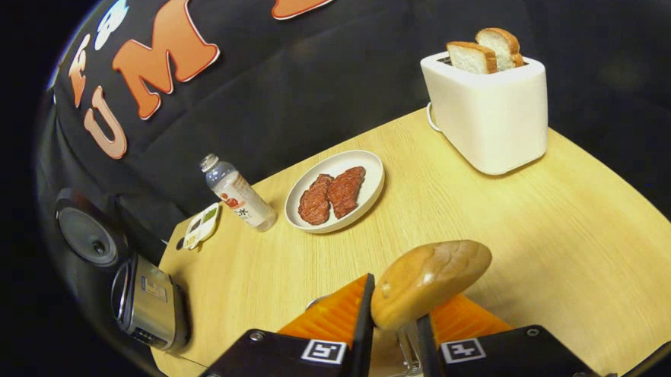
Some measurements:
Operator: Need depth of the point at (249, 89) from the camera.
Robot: ~54.8 centimetres
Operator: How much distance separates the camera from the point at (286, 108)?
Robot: ~58.7 centimetres
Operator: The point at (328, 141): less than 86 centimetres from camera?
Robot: yes
